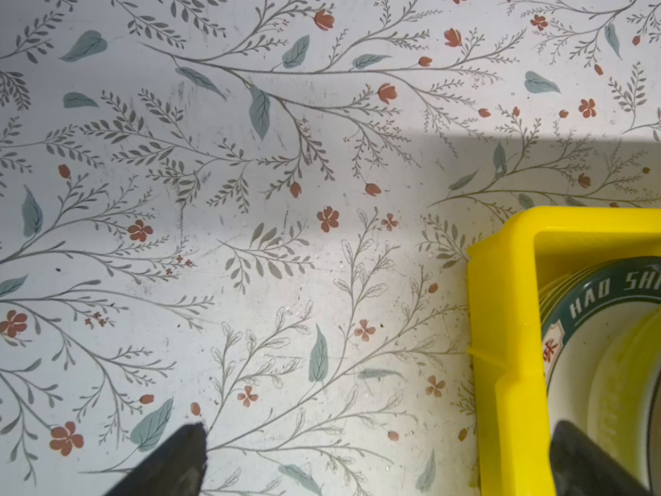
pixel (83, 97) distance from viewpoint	10.8 in
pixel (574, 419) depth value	8.3 in
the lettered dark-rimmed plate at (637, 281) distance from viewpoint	8.5 in
